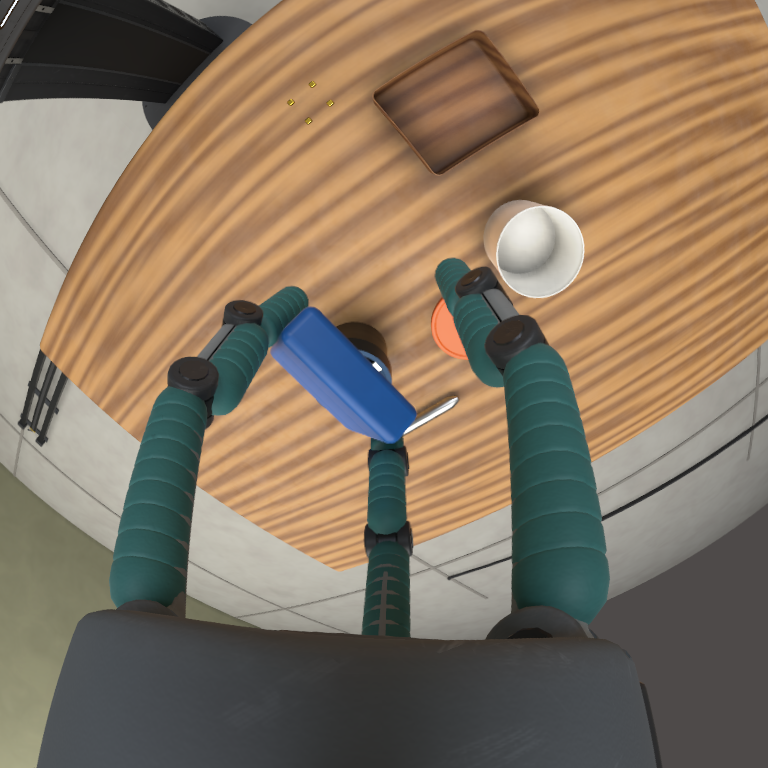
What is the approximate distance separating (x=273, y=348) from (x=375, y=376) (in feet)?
0.173

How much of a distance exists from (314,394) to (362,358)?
0.048 meters

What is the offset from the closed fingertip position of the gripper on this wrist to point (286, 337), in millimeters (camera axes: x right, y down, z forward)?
(-29, 4, -41)

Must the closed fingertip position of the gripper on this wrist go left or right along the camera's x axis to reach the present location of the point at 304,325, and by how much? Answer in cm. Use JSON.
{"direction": "left", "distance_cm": 2.3}

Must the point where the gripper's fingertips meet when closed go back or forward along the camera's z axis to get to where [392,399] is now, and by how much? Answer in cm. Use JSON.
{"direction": "back", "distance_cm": 2.8}

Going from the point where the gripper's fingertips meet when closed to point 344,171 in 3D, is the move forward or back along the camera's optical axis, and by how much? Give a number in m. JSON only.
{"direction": "forward", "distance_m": 0.253}

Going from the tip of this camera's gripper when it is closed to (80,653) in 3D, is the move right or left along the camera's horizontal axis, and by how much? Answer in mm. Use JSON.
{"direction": "left", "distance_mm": 28}

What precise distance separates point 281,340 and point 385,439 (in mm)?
53

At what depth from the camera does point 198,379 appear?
0.090 m

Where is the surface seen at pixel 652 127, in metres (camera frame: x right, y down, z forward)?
(0.392, -0.375, 0.346)

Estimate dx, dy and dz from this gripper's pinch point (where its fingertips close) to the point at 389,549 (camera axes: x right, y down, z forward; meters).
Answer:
(0.007, 0.082, -0.039)

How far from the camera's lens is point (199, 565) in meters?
2.783

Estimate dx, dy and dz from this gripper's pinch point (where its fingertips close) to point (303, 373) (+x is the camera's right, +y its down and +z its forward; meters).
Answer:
(-0.028, 0.016, -0.019)

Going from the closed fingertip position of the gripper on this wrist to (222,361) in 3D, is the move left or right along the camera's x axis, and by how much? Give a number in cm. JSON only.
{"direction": "left", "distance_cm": 4.3}

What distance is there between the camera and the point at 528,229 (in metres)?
0.457

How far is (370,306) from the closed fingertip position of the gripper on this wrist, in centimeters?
37.8

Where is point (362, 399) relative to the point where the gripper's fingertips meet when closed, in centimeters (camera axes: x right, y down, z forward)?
(-0.3, 2.6, -3.3)

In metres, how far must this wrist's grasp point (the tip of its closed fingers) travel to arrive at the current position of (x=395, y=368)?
0.428

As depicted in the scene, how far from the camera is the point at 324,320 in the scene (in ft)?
0.423

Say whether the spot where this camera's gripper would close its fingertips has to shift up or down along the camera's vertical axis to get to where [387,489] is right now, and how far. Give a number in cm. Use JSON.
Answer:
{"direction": "down", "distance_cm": 6.2}
